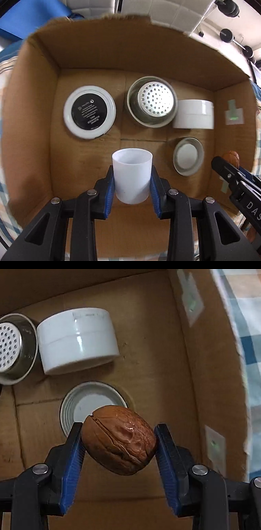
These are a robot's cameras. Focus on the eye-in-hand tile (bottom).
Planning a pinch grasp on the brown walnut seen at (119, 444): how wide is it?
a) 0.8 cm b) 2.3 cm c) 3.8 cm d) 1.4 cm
c
